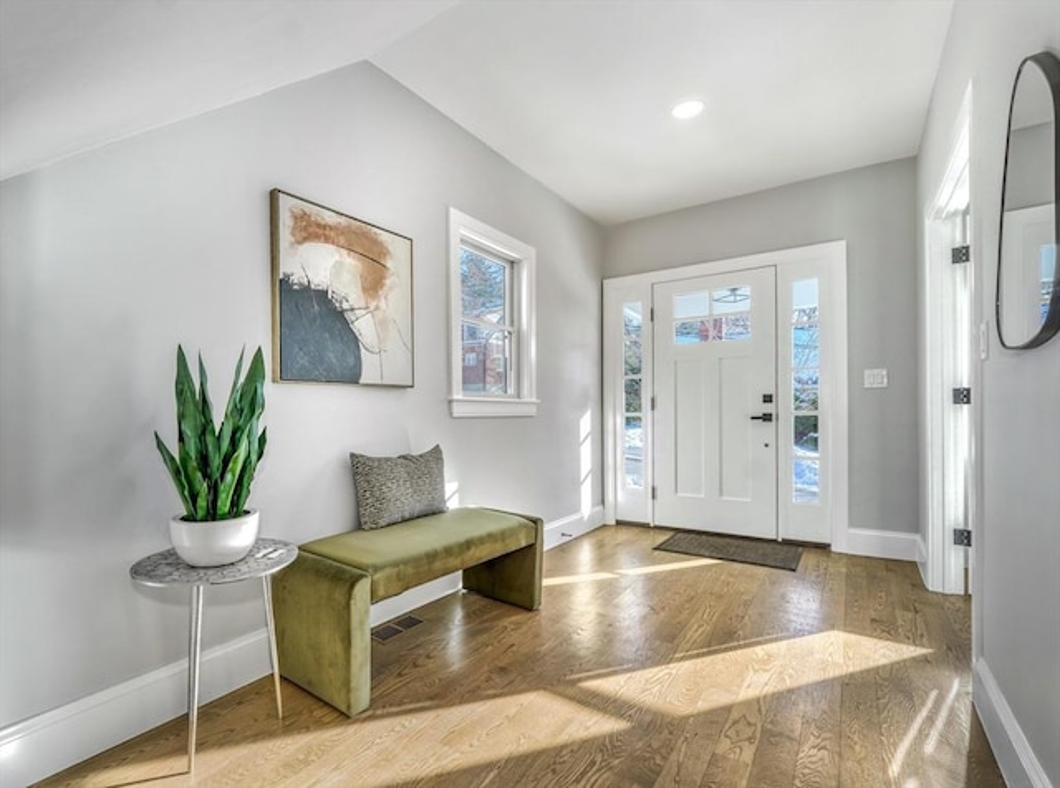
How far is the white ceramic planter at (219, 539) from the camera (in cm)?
140.7
